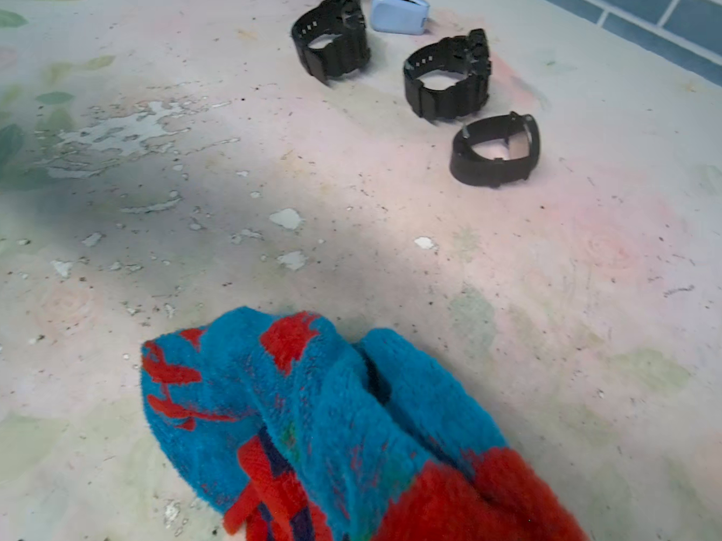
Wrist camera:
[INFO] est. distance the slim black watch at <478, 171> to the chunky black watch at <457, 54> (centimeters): 13
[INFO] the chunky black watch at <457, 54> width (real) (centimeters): 7
